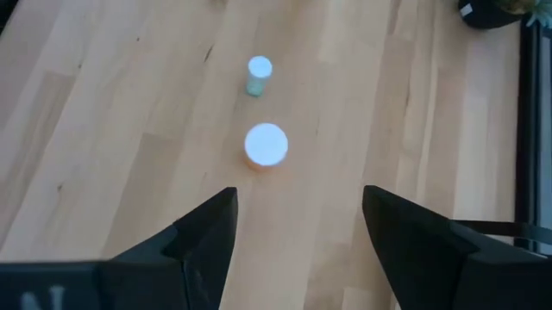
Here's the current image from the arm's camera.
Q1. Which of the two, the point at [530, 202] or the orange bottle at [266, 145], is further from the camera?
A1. The point at [530, 202]

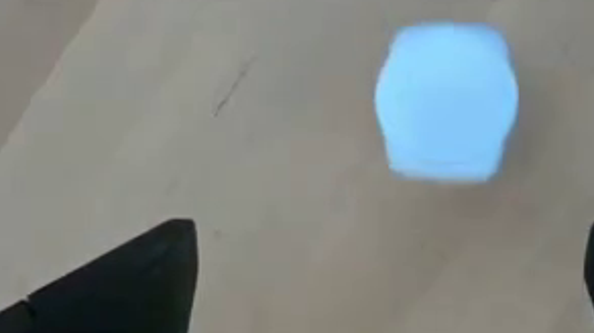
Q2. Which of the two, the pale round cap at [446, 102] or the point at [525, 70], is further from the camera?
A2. The point at [525, 70]

